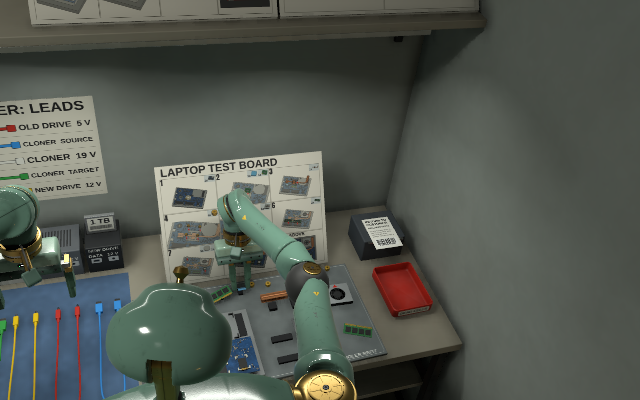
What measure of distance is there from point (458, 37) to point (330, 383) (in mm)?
807

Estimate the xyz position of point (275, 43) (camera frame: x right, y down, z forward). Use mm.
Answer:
(-102, -358, 1395)

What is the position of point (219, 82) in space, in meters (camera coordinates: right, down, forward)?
(-0.234, -0.273, 1.418)

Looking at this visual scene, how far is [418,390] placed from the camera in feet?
5.87

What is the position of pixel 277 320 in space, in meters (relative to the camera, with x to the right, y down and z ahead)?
(-0.102, 0.290, 1.467)

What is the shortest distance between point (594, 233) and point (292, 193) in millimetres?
768

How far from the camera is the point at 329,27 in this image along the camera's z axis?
113.9cm

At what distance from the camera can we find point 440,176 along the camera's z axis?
1.51 m

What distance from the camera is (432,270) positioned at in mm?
1610

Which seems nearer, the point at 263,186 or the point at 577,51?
the point at 577,51

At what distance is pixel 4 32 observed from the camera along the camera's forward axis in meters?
0.99

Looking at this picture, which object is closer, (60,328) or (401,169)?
(60,328)

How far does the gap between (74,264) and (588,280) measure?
1.15 m

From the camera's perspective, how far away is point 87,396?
127.6cm

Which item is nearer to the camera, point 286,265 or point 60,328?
point 286,265

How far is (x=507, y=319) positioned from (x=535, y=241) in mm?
215

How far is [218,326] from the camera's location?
812mm

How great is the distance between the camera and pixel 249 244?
146.0cm

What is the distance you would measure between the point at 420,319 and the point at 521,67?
2.218 ft

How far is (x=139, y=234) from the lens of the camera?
1.65m

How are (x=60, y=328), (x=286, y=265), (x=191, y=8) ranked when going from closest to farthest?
(x=191, y=8) < (x=286, y=265) < (x=60, y=328)

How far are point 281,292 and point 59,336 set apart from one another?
0.52 meters

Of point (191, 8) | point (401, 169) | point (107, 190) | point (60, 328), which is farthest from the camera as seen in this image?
point (401, 169)
